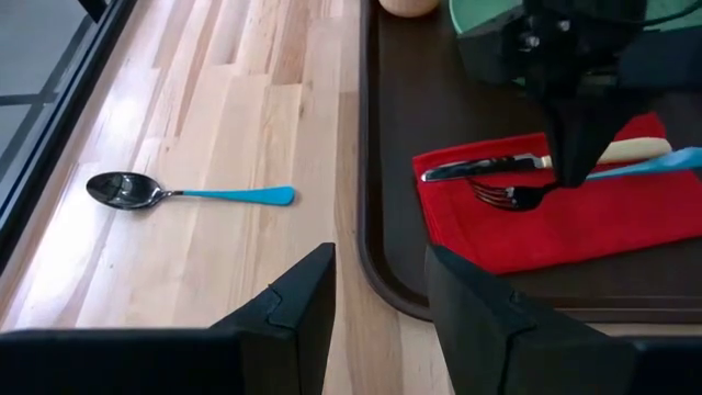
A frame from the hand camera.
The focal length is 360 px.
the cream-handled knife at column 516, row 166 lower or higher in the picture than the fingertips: higher
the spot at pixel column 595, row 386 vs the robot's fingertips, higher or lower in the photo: lower
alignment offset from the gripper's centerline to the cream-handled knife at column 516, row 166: right: 0.132 m, down: 0.022 m
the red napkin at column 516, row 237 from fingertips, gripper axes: right: 0.119 m, down: 0.068 m, forward: 0.159 m
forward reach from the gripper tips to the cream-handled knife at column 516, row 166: 0.207 m
